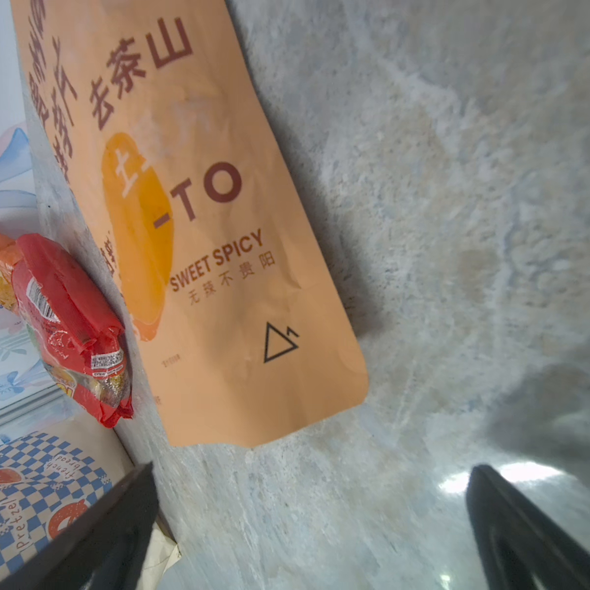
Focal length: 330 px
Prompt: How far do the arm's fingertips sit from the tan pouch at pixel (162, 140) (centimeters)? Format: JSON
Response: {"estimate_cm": 11.4}

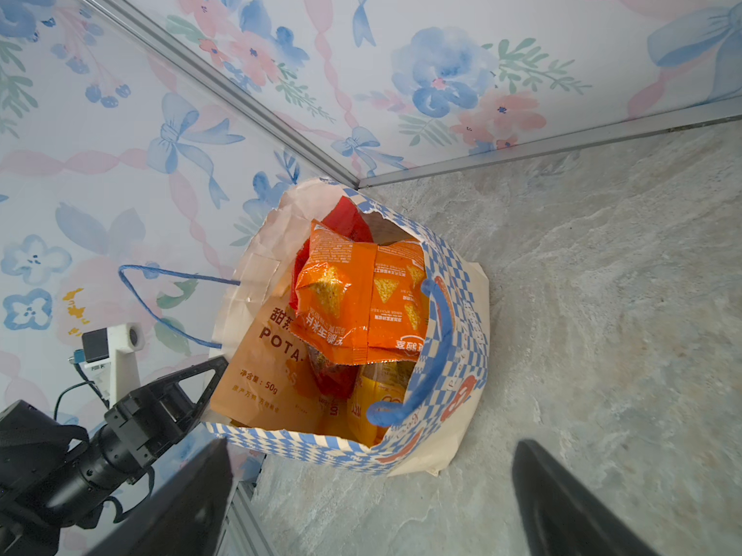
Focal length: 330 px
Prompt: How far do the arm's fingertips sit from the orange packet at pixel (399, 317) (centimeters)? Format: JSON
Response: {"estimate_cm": 17.8}

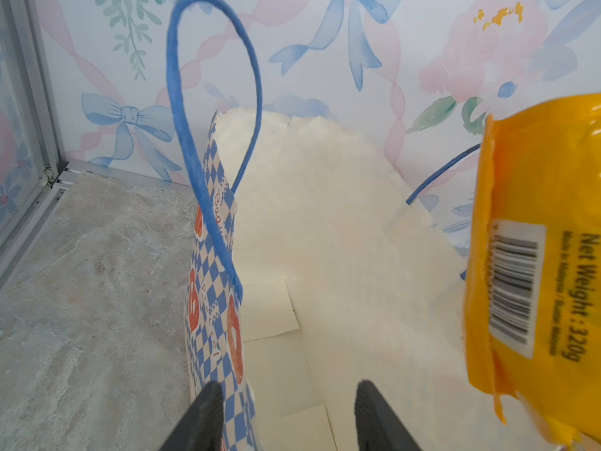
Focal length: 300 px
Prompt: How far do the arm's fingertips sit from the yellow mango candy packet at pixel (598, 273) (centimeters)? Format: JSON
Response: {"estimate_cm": 9.5}

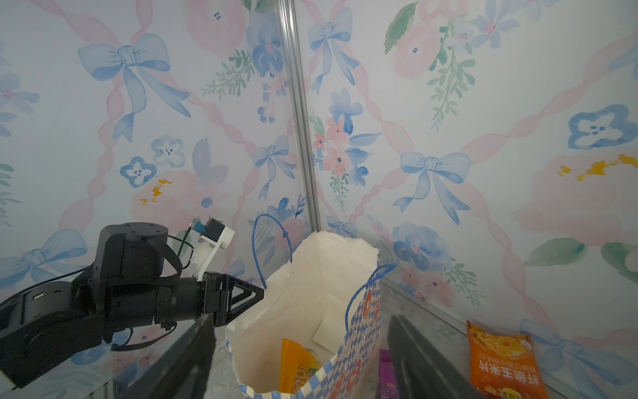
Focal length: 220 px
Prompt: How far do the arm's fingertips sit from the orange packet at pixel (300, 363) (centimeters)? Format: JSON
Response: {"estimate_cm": 41.8}

